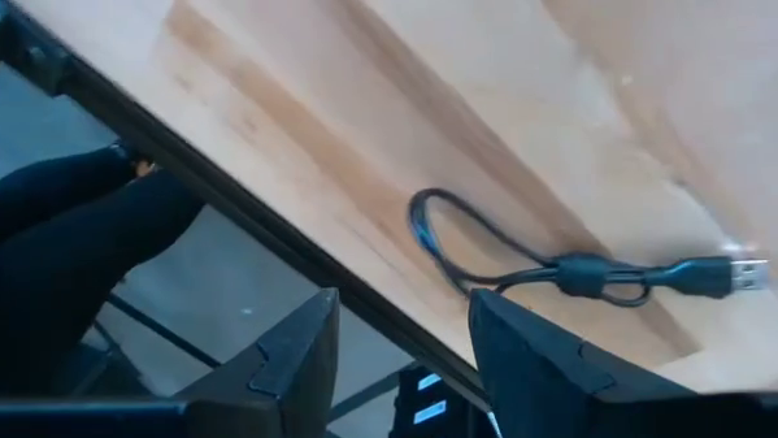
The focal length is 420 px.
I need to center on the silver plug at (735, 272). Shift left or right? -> right
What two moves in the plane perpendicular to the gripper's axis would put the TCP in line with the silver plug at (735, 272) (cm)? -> right by 14.5 centimeters, then down by 2.3 centimeters
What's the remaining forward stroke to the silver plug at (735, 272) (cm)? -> 6.5 centimeters
